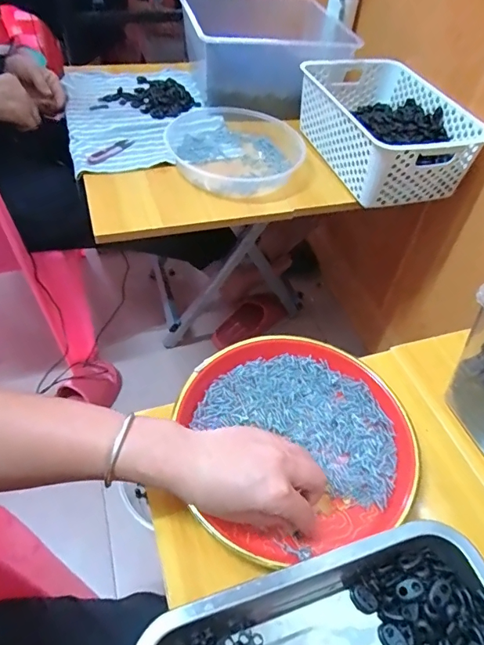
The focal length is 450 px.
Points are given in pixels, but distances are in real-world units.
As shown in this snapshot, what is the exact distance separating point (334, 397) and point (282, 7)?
1.243 meters

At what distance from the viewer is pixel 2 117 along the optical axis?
807 mm

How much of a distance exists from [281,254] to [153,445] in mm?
1013

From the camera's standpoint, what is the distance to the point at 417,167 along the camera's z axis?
0.714 m

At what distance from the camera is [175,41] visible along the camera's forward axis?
2.250 m

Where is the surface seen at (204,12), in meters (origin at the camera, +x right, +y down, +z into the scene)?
(-0.101, -0.846, 1.212)

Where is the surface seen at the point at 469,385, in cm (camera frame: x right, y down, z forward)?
(22.4, 6.2, 43.8)

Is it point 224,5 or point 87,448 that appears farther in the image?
point 224,5

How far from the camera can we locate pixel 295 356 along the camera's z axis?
487 mm

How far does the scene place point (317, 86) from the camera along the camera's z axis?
2.887 feet

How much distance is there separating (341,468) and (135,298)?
985 mm

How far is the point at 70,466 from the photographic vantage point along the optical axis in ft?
1.054

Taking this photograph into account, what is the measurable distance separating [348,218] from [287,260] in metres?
0.210

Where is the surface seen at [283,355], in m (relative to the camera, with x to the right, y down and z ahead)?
(0.046, 0.036, 0.486)

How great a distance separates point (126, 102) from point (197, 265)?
15.54 inches

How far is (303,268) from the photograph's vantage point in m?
1.307

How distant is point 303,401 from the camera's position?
45.5 cm

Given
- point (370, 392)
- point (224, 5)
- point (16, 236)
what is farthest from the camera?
point (224, 5)

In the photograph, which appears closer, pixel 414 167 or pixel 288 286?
pixel 414 167

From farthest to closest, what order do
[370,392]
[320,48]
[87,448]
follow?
1. [320,48]
2. [370,392]
3. [87,448]

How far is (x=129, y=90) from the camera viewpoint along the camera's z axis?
3.309ft

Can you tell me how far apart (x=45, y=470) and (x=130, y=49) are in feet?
8.153

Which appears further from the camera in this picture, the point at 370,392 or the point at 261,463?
the point at 370,392
